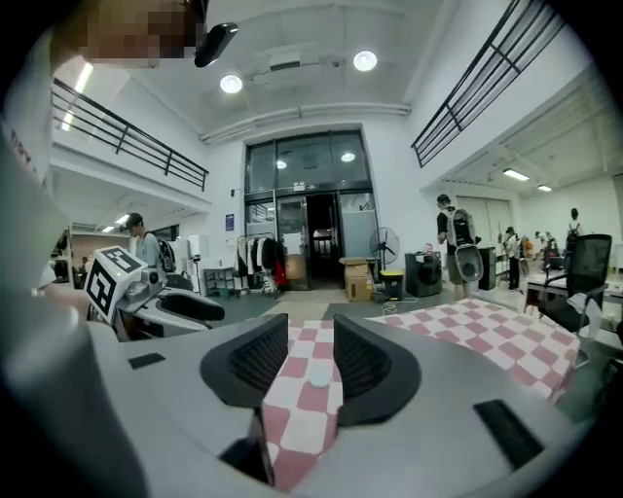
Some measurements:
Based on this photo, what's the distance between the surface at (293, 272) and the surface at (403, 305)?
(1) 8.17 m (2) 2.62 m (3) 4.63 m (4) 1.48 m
2
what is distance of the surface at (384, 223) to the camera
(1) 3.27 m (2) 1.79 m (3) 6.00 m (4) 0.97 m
1
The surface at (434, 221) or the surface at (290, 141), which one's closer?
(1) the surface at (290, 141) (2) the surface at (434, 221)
2
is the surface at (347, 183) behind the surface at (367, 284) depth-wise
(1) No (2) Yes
2
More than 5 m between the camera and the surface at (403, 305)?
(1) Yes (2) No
2
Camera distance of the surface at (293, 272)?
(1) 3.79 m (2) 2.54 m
1
